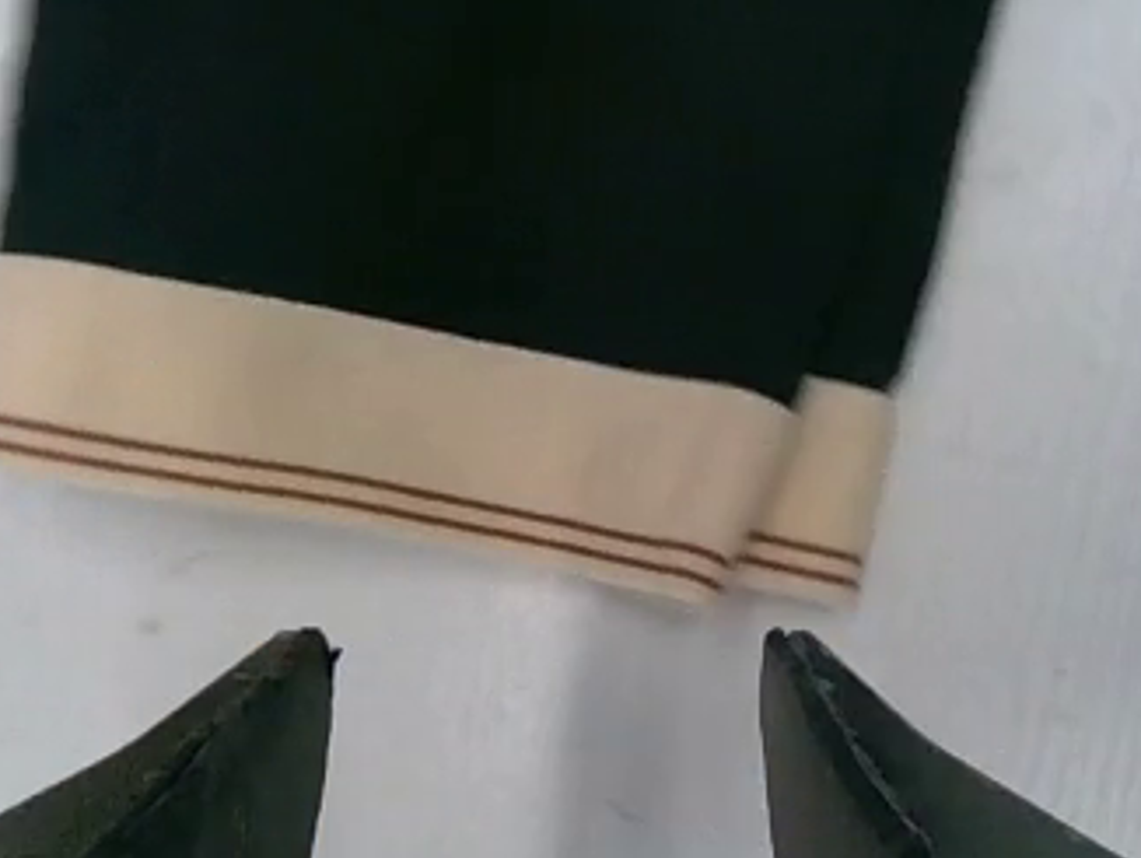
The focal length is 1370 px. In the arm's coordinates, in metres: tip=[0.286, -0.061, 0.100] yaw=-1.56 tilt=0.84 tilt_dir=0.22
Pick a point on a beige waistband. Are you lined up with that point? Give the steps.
Beige waistband: pixel (397, 436)
Where the gripper would land if lowered straight down: (670, 570)
Gap right in the picture ≈ -0.045 m
Gap up in the picture ≈ 0.021 m
Picture right, in the arm's axes = (cos(yaw), sin(yaw)) = (cos(-1.56), sin(-1.56)) = (0.011, -1.000)
Picture up, in the arm's axes = (-sin(yaw), cos(yaw)) = (1.000, 0.011)
Move = gap right × picture right + gap up × picture up = -0.045 × (0.011, -1.000) + 0.021 × (1.000, 0.011) = (0.021, 0.045) m
Target = tip + move = (0.286, -0.061) + (0.021, 0.045) = (0.307, -0.016) m
Distance to move = √(0.021² + 0.045²) = 0.050 m
Lined up (within 0.02 m)? 0.050 ≥ 0.02, so no
